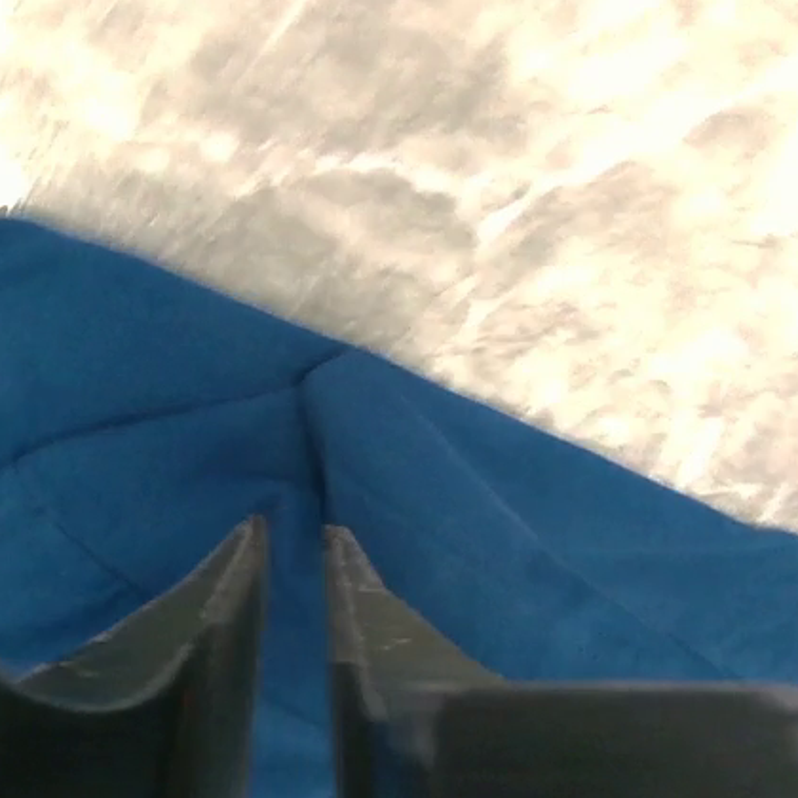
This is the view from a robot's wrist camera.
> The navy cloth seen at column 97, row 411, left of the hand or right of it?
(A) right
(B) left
B
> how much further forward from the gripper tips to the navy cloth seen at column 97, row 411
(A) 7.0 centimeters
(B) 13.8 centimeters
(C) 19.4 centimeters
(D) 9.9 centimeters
A
